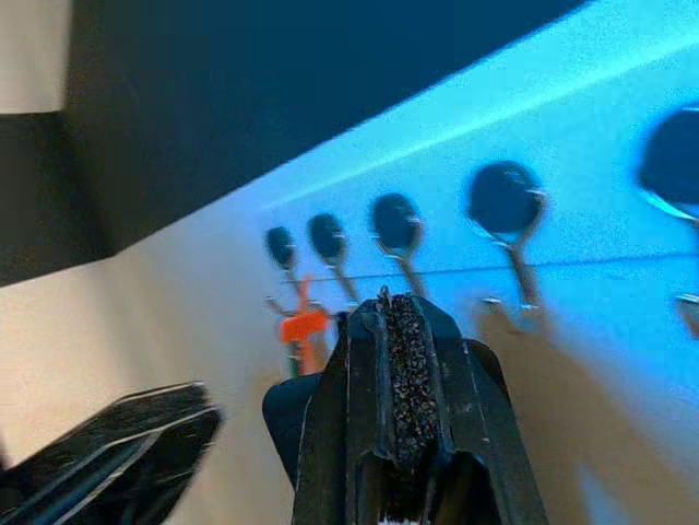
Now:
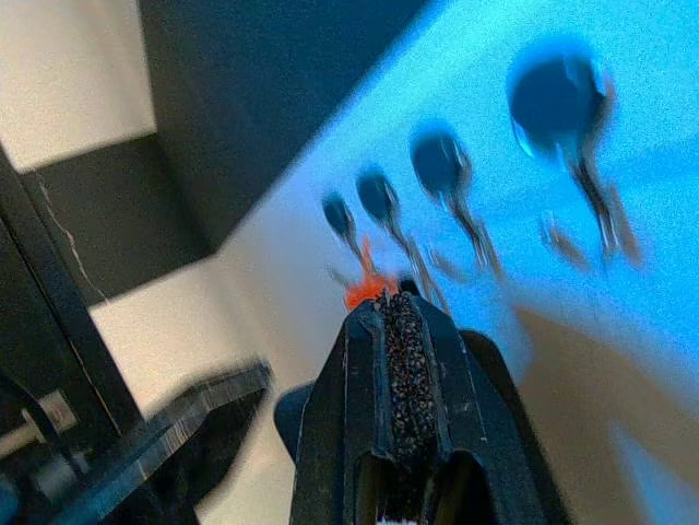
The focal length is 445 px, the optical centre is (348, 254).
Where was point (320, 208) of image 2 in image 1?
[261, 236]
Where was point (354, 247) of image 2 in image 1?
[292, 279]
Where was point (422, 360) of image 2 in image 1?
on the gripper
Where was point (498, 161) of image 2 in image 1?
[447, 231]
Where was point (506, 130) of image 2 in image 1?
[457, 209]
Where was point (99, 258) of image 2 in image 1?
out of view
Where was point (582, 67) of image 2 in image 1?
[524, 178]
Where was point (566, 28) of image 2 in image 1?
[516, 147]
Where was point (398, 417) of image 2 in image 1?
on the gripper
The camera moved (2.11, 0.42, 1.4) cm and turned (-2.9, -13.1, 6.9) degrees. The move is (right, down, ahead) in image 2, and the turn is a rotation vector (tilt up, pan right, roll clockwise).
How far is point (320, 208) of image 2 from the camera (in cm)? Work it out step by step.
Match in image 1: (261, 236)
Lens distortion: small
Without the rotation = (261, 236) rotated by (2.9, 13.1, -6.9) degrees = (361, 218)
Disparity in x = 361 - 320 = 41 px
Pixels from centre = 361 - 348 = 13 px
Depth = (focal length · move right - pixels from centre · move ahead) / disparity = (445 · 2.11 - 13 · 1.4) / 41 = (938.95 - 18.2) / 41 = 920.75 / 41 = 22.5 cm
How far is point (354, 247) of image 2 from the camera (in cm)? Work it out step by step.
Match in image 1: (292, 279)
Lens distortion: small
Without the rotation = (292, 279) rotated by (2.9, 13.1, -6.9) degrees = (396, 257)
Disparity in x = 396 - 354 = 42 px
Pixels from centre = 396 - 348 = 48 px
Depth = (focal length · move right - pixels from centre · move ahead) / disparity = (445 · 2.11 - 48 · 1.4) / 42 = (938.95 - 67.2) / 42 = 871.75 / 42 = 20.8 cm
